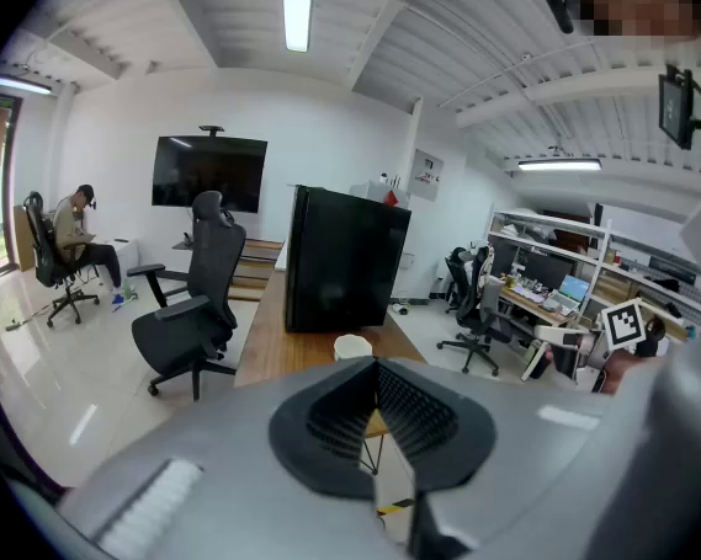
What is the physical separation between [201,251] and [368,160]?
6.620 feet

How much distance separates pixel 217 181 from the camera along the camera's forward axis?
146.1 cm

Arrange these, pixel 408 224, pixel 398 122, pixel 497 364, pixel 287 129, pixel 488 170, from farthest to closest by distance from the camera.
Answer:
pixel 488 170, pixel 398 122, pixel 287 129, pixel 497 364, pixel 408 224

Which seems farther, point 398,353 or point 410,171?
point 410,171

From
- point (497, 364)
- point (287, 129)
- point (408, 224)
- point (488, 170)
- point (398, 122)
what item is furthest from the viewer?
point (488, 170)

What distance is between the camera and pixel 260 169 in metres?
1.519

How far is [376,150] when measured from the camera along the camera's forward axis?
200.4 centimetres

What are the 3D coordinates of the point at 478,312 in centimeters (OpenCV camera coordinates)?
(122.1, 32.5, 154.3)

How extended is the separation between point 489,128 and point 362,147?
6.471ft

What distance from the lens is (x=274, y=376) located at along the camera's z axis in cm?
46.5

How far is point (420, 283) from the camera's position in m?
2.643

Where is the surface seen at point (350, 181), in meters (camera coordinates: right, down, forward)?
(-0.016, -1.190, 2.081)

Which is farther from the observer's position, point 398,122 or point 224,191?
point 398,122

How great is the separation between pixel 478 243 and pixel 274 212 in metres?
2.168

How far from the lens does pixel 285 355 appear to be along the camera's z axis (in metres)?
0.545

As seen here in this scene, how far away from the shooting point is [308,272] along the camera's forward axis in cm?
57.2

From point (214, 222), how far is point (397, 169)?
85.21 inches

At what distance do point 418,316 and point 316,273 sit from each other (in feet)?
7.176

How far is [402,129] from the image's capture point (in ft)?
6.440

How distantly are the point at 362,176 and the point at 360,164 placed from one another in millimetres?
155

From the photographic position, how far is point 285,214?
80.85 inches

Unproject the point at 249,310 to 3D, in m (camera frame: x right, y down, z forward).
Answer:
(-1.102, 0.341, 1.926)

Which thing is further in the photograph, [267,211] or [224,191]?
[267,211]
